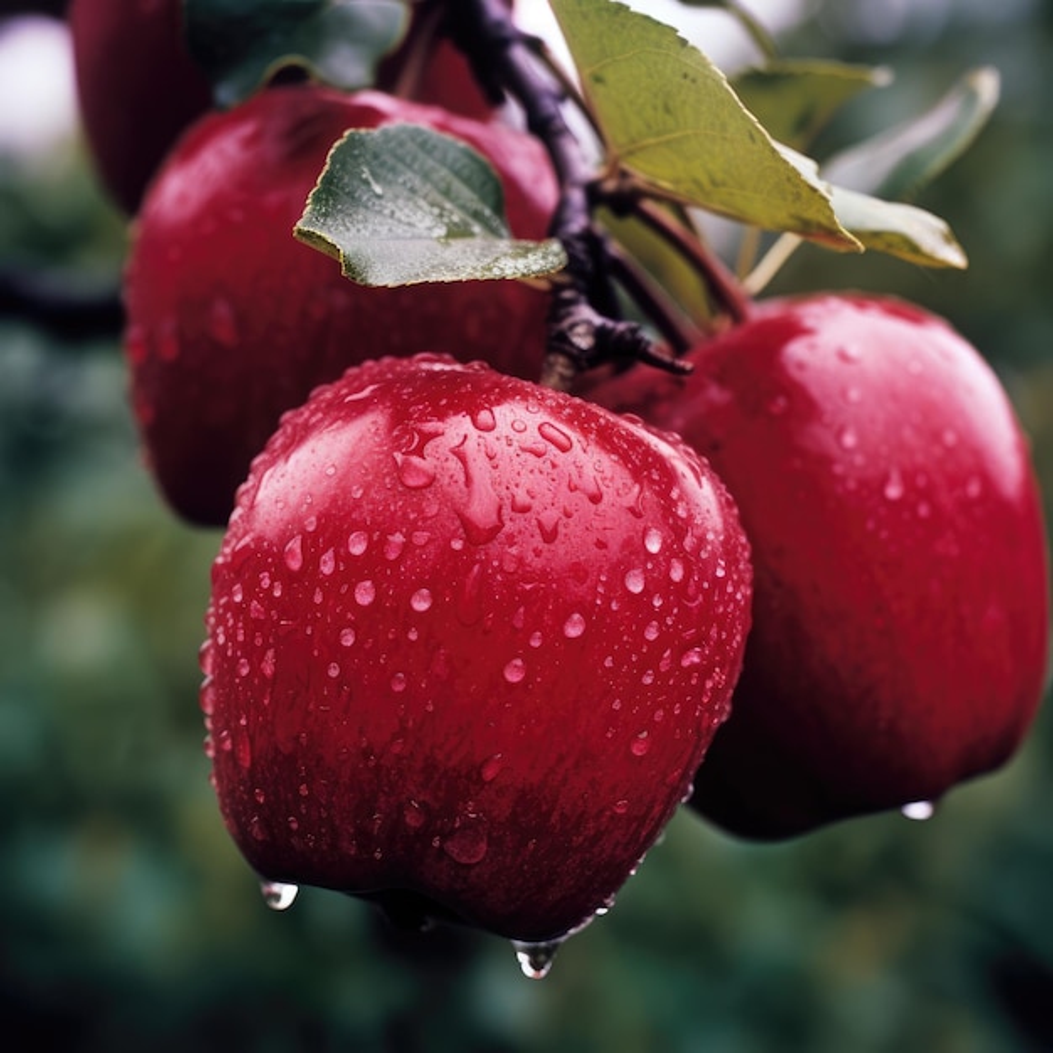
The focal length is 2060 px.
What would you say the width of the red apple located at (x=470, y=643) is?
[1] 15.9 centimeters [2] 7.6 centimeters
2
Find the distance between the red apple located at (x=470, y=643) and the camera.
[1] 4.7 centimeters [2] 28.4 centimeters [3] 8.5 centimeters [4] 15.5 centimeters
2
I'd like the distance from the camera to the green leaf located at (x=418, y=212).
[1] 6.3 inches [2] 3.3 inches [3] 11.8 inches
3
